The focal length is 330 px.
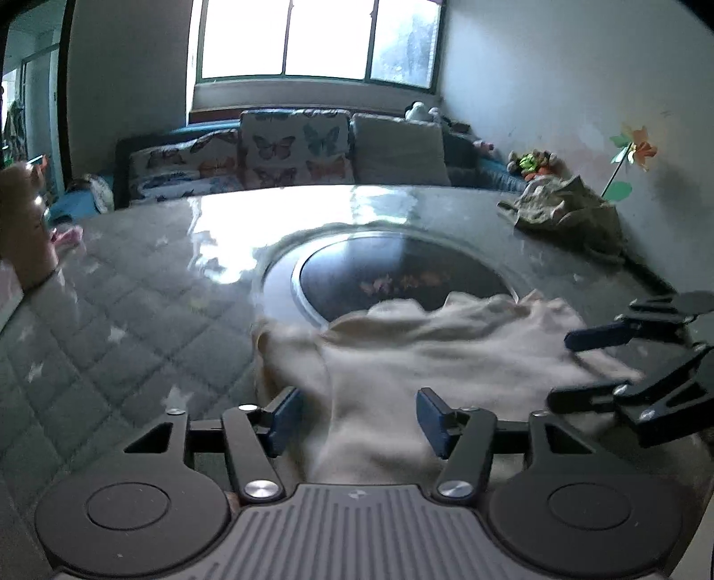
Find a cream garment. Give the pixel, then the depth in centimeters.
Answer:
[446, 357], 21.3 centimeters

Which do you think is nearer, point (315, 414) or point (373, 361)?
point (315, 414)

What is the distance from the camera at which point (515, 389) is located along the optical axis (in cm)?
18.7

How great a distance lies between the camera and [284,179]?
161.3cm

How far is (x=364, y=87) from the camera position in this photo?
7.414ft

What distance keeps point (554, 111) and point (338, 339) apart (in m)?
2.214

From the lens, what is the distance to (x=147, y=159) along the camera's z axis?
4.322ft

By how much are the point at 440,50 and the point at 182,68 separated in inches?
90.00

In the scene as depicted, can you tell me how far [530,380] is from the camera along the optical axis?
7.65 inches

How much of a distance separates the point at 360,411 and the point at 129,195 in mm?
1731

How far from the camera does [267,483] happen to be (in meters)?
0.062

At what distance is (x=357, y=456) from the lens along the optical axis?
0.139 metres

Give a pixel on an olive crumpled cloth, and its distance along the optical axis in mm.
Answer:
(567, 210), 494 mm

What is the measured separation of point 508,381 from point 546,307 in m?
0.125

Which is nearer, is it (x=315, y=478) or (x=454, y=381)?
(x=315, y=478)

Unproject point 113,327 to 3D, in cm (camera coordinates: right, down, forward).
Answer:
(-21.1, 1.2, 22.4)

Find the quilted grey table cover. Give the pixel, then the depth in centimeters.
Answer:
[112,312], 23.9 centimeters

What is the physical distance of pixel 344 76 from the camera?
7.397 feet

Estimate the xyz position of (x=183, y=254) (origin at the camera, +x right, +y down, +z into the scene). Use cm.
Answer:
(-20.1, -6.8, 33.4)

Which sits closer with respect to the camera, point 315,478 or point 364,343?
point 315,478
